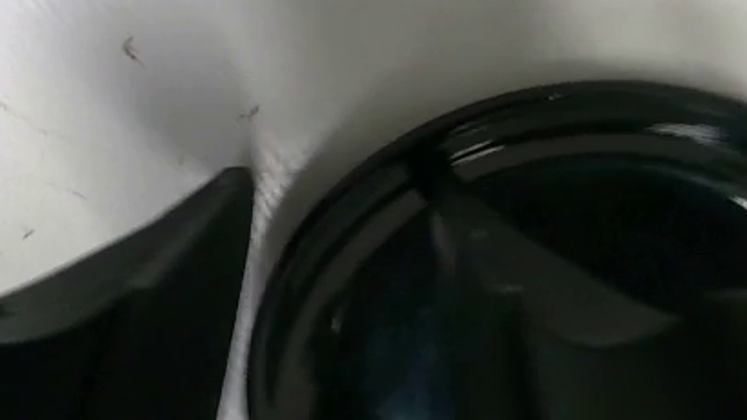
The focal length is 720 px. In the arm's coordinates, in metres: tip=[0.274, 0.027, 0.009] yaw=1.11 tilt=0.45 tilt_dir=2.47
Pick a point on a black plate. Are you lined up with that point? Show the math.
Black plate: at (680, 191)
Going straight down, the gripper lands at: (337, 184)
Gap right in the picture ≈ 0.072 m
Gap up in the picture ≈ -0.001 m
Picture right, in the arm's axes = (cos(yaw), sin(yaw)) = (cos(1.11), sin(1.11)) = (0.445, 0.896)
Picture up, in the arm's axes = (-sin(yaw), cos(yaw)) = (-0.896, 0.445)
Move = gap right × picture right + gap up × picture up = 0.072 × (0.445, 0.896) + (-0.001) × (-0.896, 0.445) = (0.033, 0.064) m
Target = tip + move = (0.274, 0.027) + (0.033, 0.064) = (0.307, 0.091) m
Distance to move = √(0.033² + 0.064²) = 0.072 m
Lined up (within 0.02 m)? 0.072 ≥ 0.02, so no
